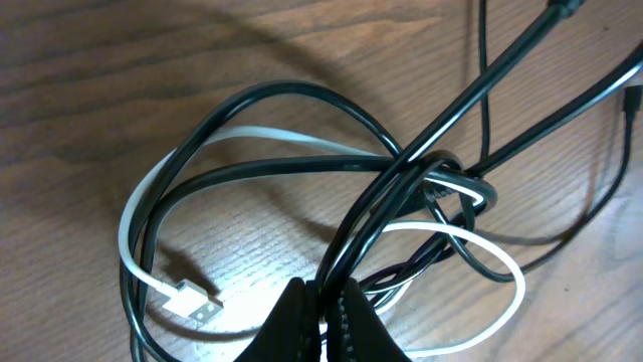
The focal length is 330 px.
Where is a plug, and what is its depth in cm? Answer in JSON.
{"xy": [191, 303], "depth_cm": 15.0}
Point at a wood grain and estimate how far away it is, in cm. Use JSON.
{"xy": [119, 68], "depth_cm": 14.4}
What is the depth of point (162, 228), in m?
0.152
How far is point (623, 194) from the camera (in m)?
0.255
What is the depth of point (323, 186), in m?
0.176
